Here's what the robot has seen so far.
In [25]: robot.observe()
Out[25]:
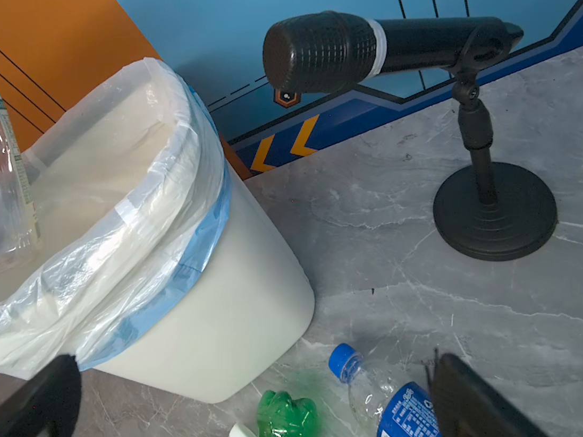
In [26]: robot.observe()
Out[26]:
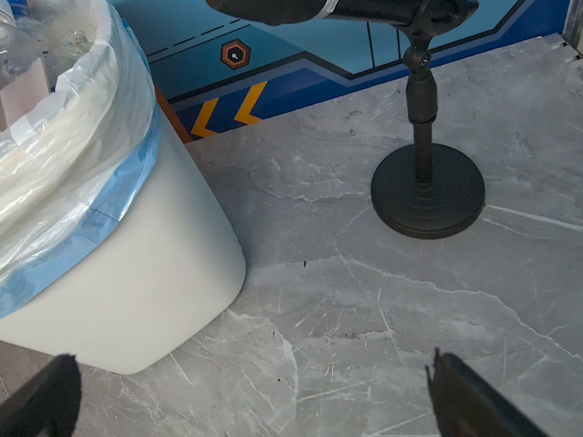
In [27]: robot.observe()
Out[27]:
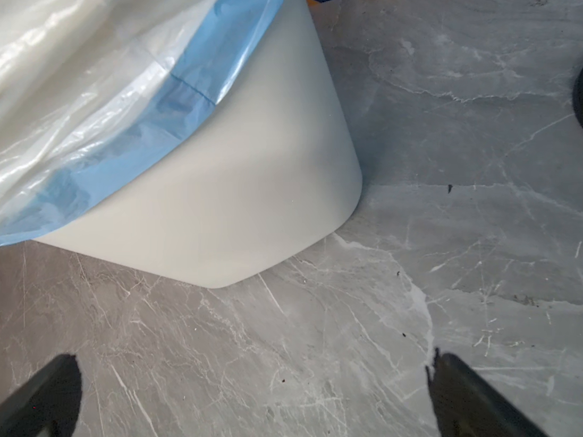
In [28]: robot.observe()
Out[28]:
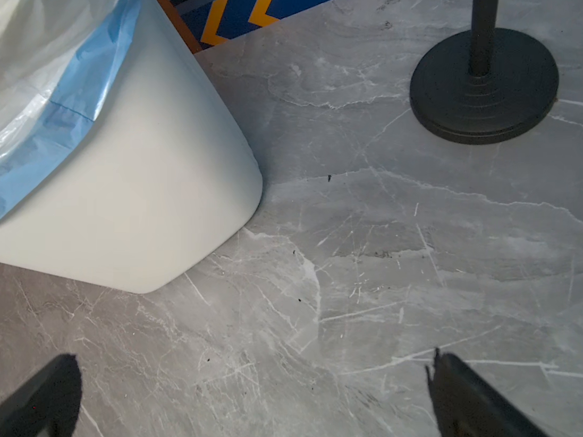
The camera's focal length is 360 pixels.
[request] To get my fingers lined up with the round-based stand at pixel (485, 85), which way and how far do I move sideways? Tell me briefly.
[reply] Around 8.0 inches right.
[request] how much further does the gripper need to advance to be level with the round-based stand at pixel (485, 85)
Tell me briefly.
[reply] 9.5 inches along the approach axis.
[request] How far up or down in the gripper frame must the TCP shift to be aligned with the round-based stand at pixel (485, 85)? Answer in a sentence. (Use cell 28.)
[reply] Nudge it 0.3 inches up.
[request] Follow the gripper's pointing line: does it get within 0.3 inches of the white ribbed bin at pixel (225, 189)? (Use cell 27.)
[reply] no
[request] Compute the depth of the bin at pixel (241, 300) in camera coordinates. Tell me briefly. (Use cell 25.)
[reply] Around 13.2 inches.
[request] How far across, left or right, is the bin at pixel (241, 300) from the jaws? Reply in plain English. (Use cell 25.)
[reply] 0.4 inches left to line up with the bin at pixel (241, 300).
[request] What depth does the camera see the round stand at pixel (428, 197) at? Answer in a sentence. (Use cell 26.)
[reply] It's roughly 14.9 inches from the lens.
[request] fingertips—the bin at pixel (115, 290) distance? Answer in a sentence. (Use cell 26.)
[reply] I estimate 8.9 inches.
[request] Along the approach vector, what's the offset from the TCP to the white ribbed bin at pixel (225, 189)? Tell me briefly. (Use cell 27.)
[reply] 4.3 inches along the approach axis.
